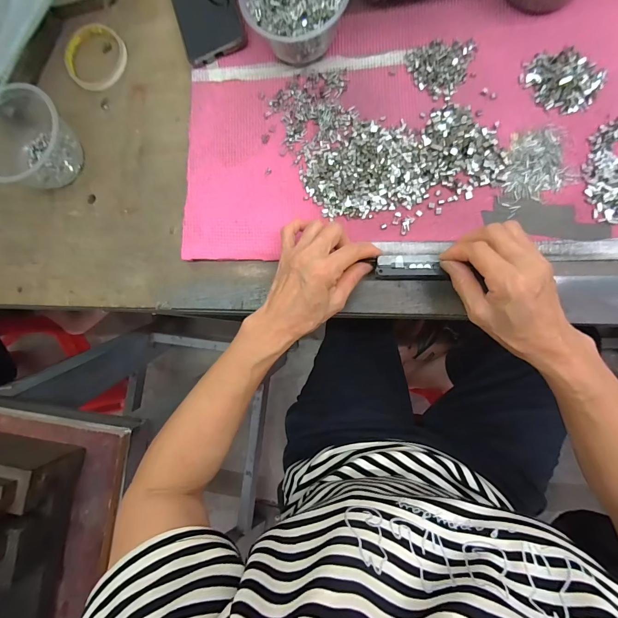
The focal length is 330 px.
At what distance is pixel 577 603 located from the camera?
0.209 meters

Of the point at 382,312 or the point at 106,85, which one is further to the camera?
the point at 106,85

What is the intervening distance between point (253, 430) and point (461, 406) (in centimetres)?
57.6

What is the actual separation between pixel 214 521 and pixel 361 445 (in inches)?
33.80

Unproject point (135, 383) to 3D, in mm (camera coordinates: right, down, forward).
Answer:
(-511, 220, 964)

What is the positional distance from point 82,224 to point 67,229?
21 millimetres

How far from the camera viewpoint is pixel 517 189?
0.347 meters

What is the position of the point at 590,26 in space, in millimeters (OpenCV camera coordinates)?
(296, -296, 344)

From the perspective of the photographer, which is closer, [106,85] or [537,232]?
[537,232]

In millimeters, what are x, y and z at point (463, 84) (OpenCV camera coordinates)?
(171, -248, 363)

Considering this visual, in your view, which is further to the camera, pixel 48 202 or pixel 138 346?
pixel 138 346

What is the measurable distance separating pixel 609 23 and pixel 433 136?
0.209 meters

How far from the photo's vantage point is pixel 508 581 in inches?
8.83

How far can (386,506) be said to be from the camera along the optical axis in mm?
267

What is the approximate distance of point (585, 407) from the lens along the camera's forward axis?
0.905 ft

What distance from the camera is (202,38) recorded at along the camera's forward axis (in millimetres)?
501

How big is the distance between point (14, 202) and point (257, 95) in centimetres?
34.4

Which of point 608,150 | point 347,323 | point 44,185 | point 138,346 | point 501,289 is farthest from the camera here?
point 138,346

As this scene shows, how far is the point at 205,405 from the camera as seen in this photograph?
31.5 centimetres

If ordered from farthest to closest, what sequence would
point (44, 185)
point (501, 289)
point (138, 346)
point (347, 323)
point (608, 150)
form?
point (138, 346), point (347, 323), point (44, 185), point (608, 150), point (501, 289)

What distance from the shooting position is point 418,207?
35.9 cm

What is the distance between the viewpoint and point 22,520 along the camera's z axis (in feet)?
1.194

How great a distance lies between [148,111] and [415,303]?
0.414m
